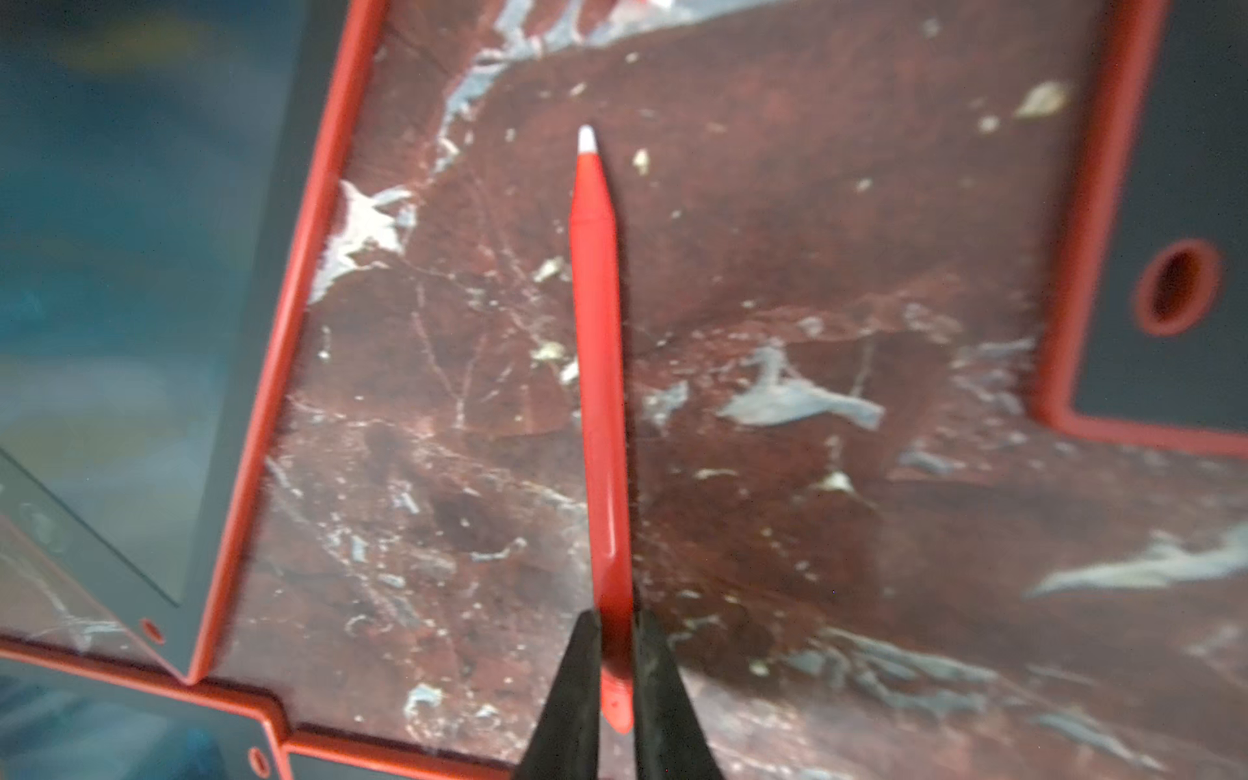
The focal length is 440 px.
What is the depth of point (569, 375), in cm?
8.9
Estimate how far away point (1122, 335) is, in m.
0.060
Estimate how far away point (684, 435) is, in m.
0.085
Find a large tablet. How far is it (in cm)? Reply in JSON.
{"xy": [179, 109], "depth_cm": 9.7}
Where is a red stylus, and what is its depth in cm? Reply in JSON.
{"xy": [591, 223], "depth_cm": 7.7}
